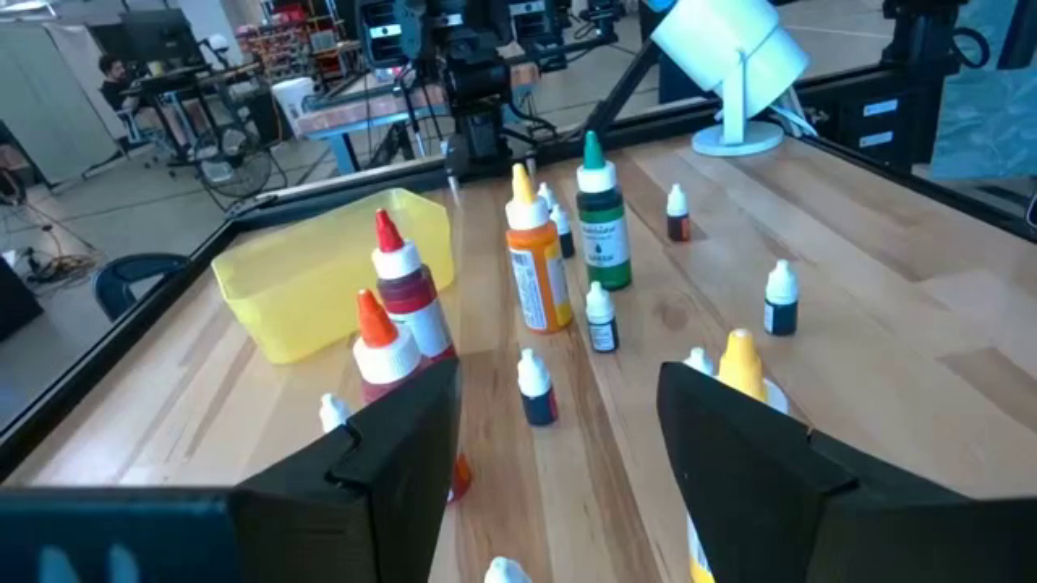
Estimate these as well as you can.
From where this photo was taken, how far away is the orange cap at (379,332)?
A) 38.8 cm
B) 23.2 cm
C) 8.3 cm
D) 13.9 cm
B

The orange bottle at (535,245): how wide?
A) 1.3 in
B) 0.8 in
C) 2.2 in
A

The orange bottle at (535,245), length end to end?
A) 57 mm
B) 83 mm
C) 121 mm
C

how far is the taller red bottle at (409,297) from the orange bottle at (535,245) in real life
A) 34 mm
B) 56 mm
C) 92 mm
C

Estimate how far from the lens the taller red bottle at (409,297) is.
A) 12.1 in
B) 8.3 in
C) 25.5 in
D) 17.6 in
A

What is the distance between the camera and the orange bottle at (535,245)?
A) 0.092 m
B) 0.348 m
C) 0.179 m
B

